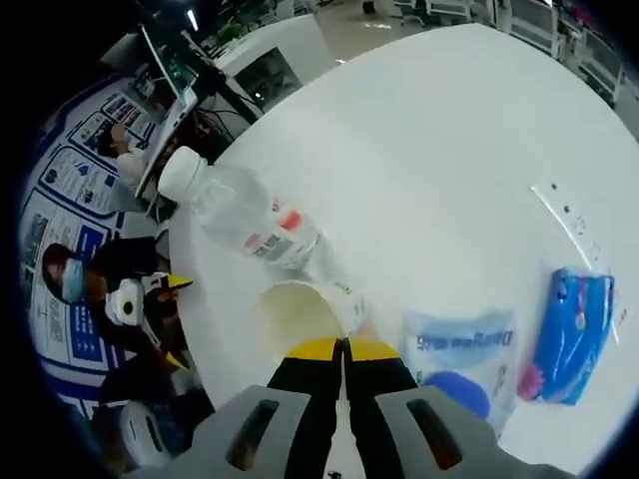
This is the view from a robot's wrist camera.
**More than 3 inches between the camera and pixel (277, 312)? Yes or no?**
yes

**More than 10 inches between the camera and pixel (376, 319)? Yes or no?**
no

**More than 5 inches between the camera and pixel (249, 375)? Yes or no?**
yes

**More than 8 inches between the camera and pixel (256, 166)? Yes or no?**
yes

